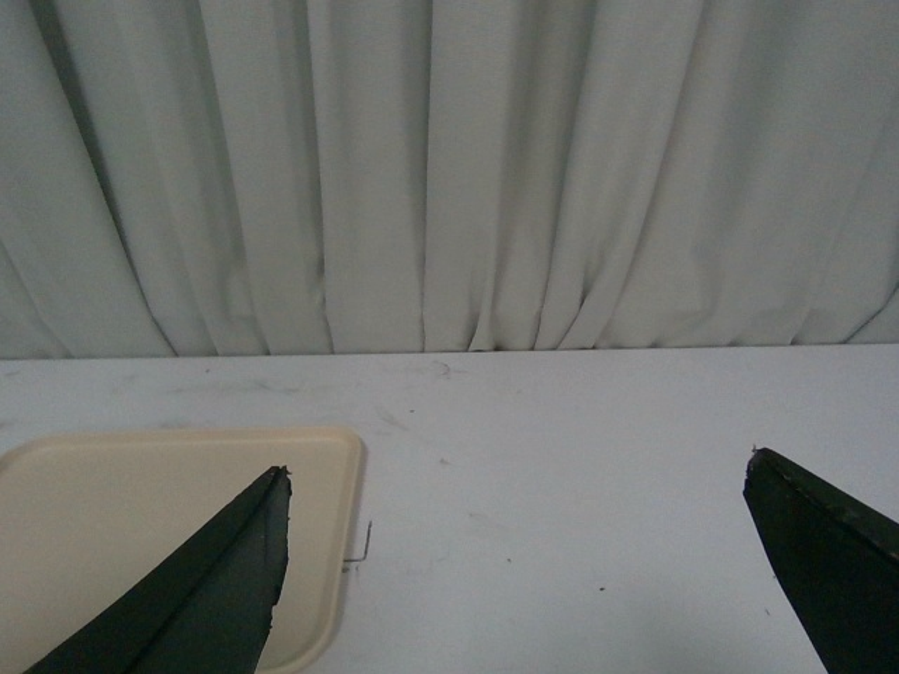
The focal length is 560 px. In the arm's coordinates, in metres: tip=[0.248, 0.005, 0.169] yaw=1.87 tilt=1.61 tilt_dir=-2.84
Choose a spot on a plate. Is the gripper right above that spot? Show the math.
Plate: pixel (167, 534)
Going straight down, the gripper lands: below the image
Error right in the image ≈ -0.223 m
Error up in the image ≈ 0.221 m
Image right, in the arm's axes = (cos(yaw), sin(yaw)) = (cos(1.87), sin(1.87)) = (-0.295, 0.956)
Image up, in the arm's axes = (-sin(yaw), cos(yaw)) = (-0.956, -0.295)
Move = error right × image right + error up × image up = -0.223 × (-0.295, 0.956) + 0.221 × (-0.956, -0.295) = (-0.145, -0.278) m
Goal = tip + move = (0.248, 0.005) + (-0.145, -0.278) = (0.103, -0.273) m
Length of the move = √((-0.145)² + (-0.278)²) = 0.314 m
Lined up (within 0.02 m)? 0.314 ≥ 0.02, so no
